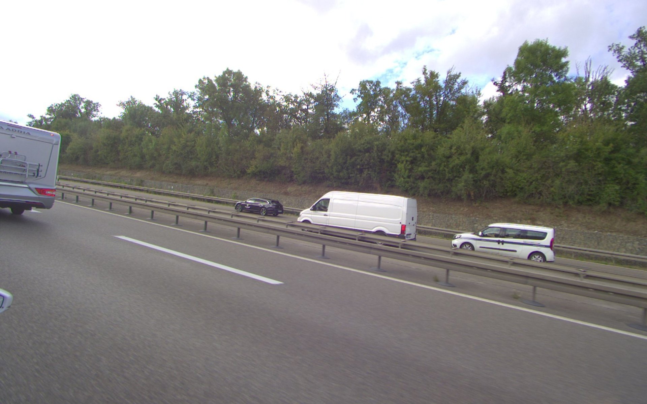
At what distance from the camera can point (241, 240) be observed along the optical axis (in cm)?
1270

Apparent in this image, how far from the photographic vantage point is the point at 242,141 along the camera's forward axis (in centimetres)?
4590

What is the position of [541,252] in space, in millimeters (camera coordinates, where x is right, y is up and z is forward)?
(10178, -1882, 15655)

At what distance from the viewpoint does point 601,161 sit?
2371cm

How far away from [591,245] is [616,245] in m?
1.20

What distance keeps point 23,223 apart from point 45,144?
2.28m

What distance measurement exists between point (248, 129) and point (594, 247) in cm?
4166

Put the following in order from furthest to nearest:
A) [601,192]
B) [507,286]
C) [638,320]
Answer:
[601,192] > [507,286] > [638,320]

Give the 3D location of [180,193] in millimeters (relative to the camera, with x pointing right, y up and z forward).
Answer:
(-18169, 2126, 41779)

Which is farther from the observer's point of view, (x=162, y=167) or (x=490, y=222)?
(x=162, y=167)

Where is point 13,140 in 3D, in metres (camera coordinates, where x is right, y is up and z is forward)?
(-8.15, 1.77, 8.70)

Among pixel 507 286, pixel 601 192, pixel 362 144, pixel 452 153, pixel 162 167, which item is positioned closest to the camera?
pixel 507 286

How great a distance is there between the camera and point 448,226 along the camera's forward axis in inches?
1023

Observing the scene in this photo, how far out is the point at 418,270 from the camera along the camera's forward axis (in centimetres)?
1086

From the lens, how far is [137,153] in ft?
174

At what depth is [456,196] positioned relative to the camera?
2718cm

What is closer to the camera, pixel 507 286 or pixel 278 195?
pixel 507 286

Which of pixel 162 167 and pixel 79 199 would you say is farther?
pixel 162 167

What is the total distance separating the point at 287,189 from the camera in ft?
118

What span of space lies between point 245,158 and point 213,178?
483 cm

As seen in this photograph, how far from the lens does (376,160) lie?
3153 cm

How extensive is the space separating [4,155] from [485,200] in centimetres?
2787

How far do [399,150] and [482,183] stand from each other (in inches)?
319
